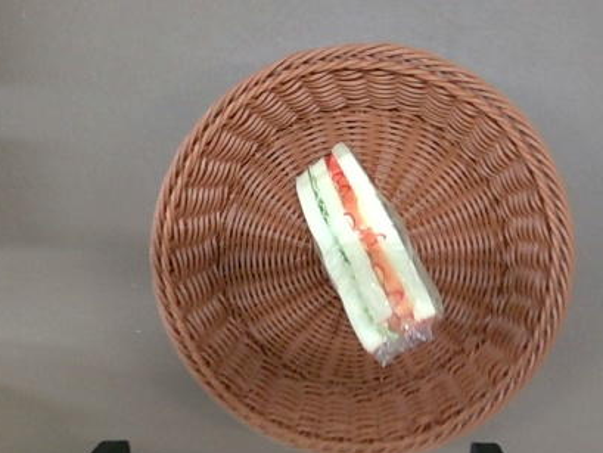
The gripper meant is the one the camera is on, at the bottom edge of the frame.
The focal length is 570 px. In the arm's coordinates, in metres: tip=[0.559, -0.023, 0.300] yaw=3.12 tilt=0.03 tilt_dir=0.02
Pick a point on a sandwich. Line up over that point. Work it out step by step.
Sandwich: at (366, 253)
Going straight down, the gripper lands at: (336, 302)
Error right in the image: about 0.018 m
Error up in the image: about 0.028 m
Image right, in the arm's axes = (cos(yaw), sin(yaw)) = (cos(3.12), sin(3.12)) = (-1.000, 0.022)
Image up, in the arm's axes = (-sin(yaw), cos(yaw)) = (-0.022, -1.000)
Move = error right * image right + error up * image up = 0.018 * (-1.000, 0.022) + 0.028 * (-0.022, -1.000) = (-0.019, -0.028) m
New position = tip + move = (0.559, -0.023) + (-0.019, -0.028) = (0.540, -0.051) m
Distance to move = sqrt((-0.019)^2 + (-0.028)^2) = 0.034 m
Lined up already (within 0.02 m)? 0.034 >= 0.02, so no
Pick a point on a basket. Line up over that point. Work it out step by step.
Basket: at (226, 348)
Going straight down, the gripper lands at: (336, 302)
Error right in the image: about -0.088 m
Error up in the image: about -0.054 m
Image right, in the arm's axes = (cos(yaw), sin(yaw)) = (cos(3.12), sin(3.12)) = (-1.000, 0.022)
Image up, in the arm's axes = (-sin(yaw), cos(yaw)) = (-0.022, -1.000)
Move = error right * image right + error up * image up = -0.088 * (-1.000, 0.022) + (-0.054) * (-0.022, -1.000) = (0.089, 0.052) m
New position = tip + move = (0.559, -0.023) + (0.089, 0.052) = (0.648, 0.029) m
Distance to move = sqrt(0.089^2 + 0.052^2) = 0.103 m
Lined up already (within 0.02 m)? 0.103 >= 0.02, so no
